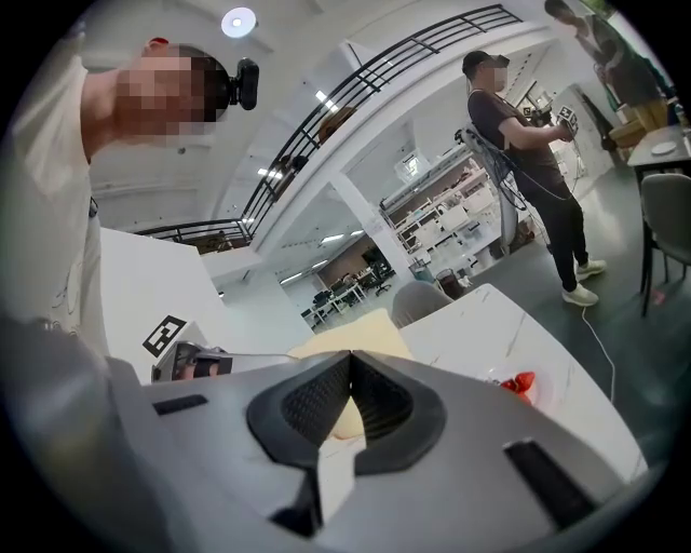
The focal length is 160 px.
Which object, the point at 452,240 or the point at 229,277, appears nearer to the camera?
the point at 452,240

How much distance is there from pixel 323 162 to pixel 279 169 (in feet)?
4.236

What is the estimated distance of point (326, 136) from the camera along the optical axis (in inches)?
92.93

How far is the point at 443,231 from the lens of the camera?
1.956 metres

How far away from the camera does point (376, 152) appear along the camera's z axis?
2.628m

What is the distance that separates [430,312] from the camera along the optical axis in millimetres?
861

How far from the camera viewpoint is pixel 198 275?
41.12 inches

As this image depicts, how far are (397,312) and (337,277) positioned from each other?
16.700ft

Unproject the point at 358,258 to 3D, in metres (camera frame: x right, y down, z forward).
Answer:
(0.320, -0.503, 5.831)

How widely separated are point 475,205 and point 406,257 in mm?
1121

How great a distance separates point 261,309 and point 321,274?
2.668m

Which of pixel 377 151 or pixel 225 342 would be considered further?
pixel 377 151

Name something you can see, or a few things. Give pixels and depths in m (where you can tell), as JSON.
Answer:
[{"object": "strawberries", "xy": [518, 382]}, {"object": "bread", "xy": [356, 333], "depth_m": 0.180}, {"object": "person", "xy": [529, 151]}]

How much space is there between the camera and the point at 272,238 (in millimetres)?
2979

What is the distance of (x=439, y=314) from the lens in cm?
54.6

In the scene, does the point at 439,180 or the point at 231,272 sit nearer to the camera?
the point at 231,272

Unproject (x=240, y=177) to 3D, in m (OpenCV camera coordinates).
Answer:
(-3.515, -3.041, 4.211)

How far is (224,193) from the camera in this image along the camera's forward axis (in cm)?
360.6
